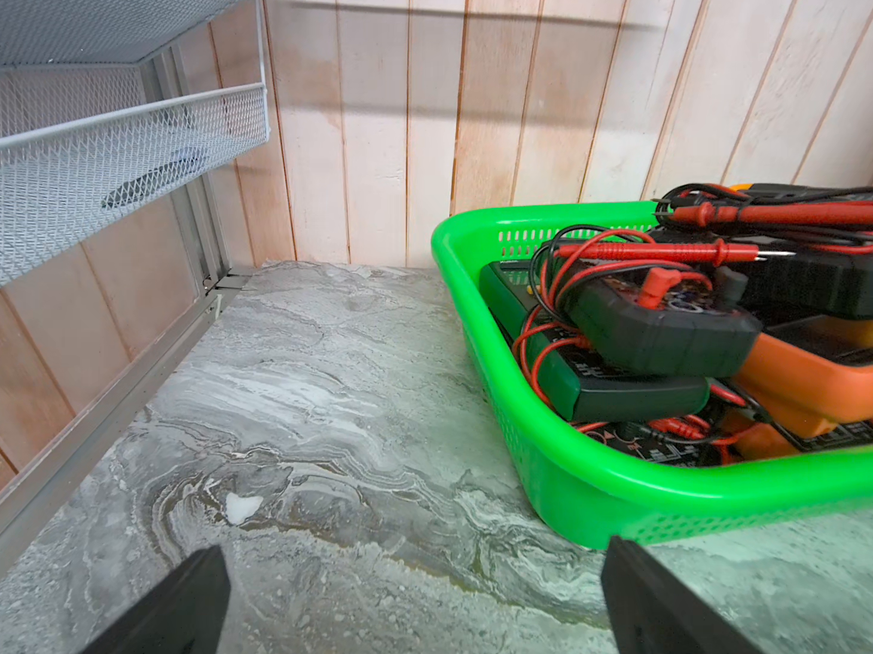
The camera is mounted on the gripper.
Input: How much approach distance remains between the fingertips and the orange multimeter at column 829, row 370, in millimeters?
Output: 89 millimetres
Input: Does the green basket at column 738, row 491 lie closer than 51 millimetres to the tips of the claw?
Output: no
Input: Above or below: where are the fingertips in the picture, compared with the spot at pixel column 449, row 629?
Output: above
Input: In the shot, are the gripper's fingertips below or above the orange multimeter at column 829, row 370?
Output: below
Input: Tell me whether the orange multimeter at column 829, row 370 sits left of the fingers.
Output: no
